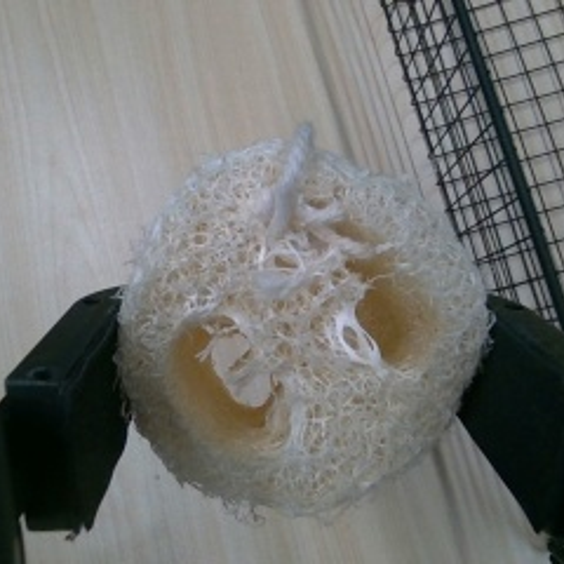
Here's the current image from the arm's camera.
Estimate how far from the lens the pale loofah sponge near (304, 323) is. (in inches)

2.7

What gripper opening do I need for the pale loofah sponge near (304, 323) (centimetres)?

5.0

